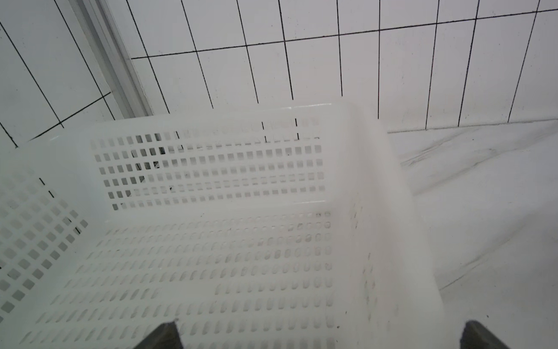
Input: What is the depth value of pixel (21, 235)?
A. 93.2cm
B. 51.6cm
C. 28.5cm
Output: C. 28.5cm
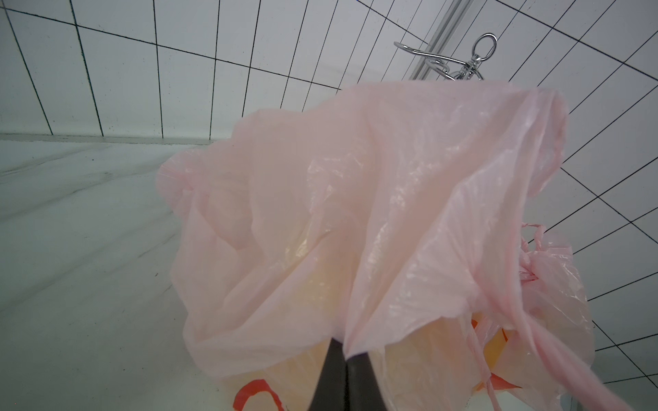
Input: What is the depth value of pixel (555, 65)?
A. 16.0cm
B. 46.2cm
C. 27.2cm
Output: B. 46.2cm
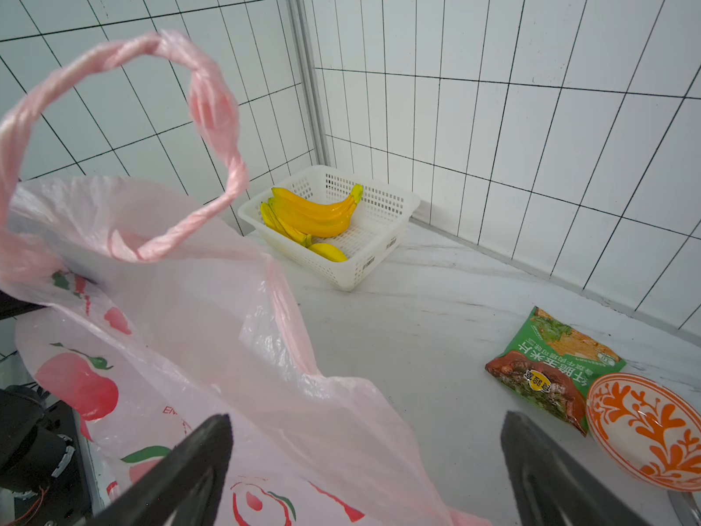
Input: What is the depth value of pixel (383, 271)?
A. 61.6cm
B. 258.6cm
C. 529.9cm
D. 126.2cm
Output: A. 61.6cm
